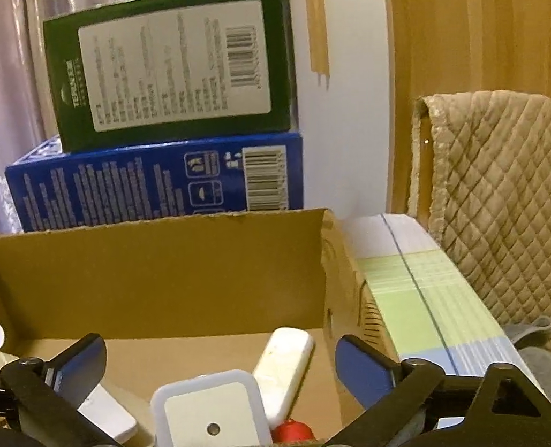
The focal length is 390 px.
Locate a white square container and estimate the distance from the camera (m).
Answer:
(209, 414), 0.210 m

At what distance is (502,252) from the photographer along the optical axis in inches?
22.60

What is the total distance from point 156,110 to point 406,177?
1.319ft

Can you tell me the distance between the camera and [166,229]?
0.322 meters

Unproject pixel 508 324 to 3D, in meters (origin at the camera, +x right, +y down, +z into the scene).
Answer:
(0.409, 0.165, 0.593)

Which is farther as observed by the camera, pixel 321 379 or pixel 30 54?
pixel 30 54

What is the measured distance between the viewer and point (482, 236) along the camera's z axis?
54.6 cm

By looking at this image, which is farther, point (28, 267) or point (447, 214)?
point (447, 214)

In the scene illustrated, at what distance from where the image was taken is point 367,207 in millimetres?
710

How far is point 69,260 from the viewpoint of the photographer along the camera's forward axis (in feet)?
1.072

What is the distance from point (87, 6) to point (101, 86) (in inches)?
43.75

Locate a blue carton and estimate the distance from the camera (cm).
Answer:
(158,184), 33.7 cm

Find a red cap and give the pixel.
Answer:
[292,433]

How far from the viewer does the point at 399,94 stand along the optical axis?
53.1 cm

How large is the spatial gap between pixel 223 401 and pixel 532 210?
1.916 ft

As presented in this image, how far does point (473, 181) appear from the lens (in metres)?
0.534

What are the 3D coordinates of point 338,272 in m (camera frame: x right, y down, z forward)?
(0.044, 0.034, 0.277)

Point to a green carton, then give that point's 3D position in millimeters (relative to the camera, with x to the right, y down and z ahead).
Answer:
[169,67], at (-82, -127, 297)

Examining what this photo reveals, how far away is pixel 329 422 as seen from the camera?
0.288 metres

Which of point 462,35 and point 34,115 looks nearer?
point 462,35

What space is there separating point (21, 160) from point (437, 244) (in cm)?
51.7
